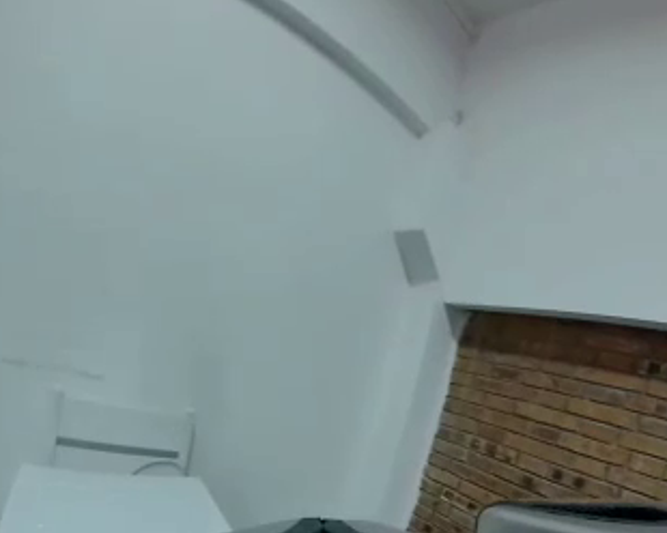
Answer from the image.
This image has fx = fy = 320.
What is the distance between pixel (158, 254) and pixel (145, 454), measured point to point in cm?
50.7 cm
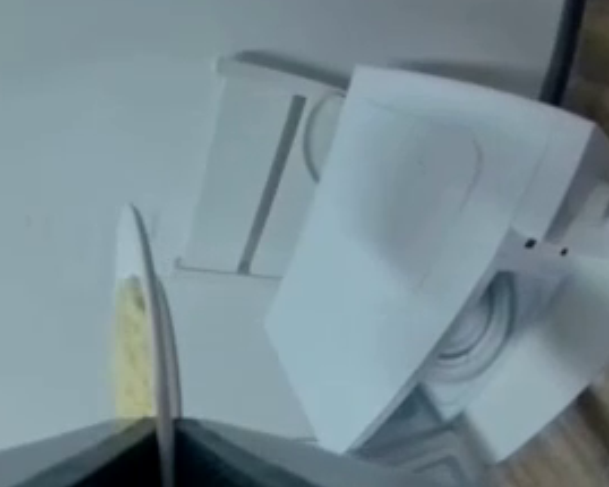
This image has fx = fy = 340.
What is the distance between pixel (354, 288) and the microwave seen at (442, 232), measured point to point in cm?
13.5 cm
